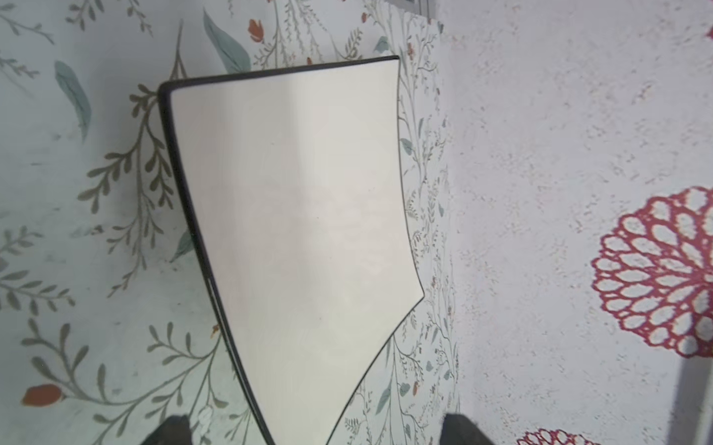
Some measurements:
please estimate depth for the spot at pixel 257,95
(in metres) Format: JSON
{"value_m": 0.165}
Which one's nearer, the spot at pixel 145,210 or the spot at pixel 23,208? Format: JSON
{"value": "spot at pixel 23,208"}
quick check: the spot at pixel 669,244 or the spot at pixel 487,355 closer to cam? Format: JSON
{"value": "spot at pixel 669,244"}
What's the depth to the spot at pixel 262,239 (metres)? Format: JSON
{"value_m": 0.171}
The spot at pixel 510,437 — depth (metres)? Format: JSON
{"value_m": 0.632}
